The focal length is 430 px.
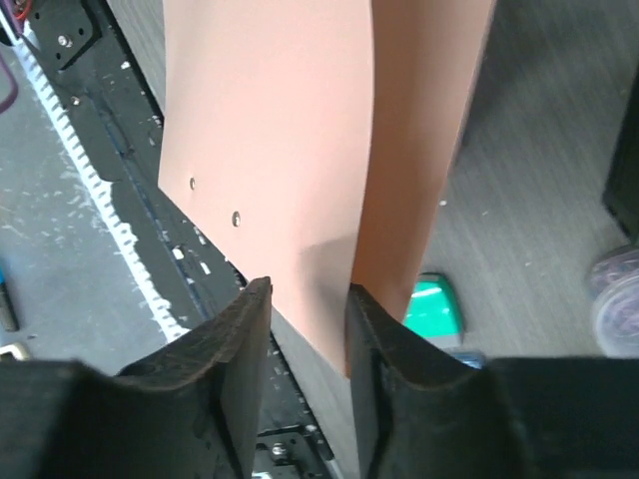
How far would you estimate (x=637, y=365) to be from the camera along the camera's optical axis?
3.4 cm

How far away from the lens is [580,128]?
10.22 inches

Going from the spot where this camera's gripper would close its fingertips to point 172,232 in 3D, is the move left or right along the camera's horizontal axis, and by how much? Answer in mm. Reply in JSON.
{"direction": "left", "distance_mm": 139}

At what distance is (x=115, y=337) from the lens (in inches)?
19.77

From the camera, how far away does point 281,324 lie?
400 millimetres

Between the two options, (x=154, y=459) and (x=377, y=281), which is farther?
(x=377, y=281)

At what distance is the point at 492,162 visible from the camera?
285 mm

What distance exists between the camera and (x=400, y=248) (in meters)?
0.143

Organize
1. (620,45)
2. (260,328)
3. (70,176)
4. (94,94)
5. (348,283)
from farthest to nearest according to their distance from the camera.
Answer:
(70,176) → (94,94) → (620,45) → (348,283) → (260,328)

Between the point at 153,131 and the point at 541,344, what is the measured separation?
0.366 m

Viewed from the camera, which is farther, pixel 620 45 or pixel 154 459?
pixel 620 45

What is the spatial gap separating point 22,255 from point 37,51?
253 millimetres

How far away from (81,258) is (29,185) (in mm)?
104

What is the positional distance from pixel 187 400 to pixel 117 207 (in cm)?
43.5

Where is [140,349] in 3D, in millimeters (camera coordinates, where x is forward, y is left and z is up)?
(490, 206, -127)

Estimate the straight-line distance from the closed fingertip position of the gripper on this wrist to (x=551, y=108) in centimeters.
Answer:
20.9

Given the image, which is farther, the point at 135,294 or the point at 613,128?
the point at 135,294

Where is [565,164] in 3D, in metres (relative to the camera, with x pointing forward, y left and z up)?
(0.268, -0.153, 0.047)

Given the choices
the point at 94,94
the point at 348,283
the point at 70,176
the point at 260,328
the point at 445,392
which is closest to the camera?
the point at 445,392

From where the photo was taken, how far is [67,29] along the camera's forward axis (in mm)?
387

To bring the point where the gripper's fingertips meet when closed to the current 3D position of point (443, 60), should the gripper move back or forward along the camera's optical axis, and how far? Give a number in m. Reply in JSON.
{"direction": "back", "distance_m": 0.024}

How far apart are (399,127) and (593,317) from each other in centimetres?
18.8

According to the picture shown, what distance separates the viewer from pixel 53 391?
0.105 feet

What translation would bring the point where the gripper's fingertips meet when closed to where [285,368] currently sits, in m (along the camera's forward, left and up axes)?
(0.264, 0.028, -0.107)

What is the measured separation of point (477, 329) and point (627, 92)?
17.9cm

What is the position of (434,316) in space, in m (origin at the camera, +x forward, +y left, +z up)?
(0.311, -0.082, -0.056)

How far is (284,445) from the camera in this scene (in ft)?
1.413
